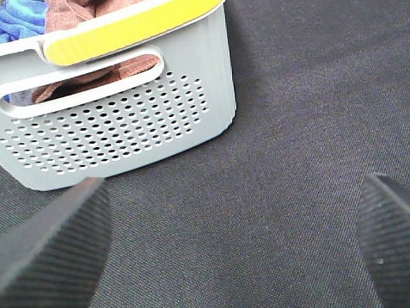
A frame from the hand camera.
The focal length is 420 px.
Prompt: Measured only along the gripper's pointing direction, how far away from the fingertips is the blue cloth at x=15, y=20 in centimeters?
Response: 37.5

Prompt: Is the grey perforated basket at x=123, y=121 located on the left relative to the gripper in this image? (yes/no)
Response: yes

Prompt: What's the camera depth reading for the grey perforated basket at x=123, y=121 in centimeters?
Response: 36.7

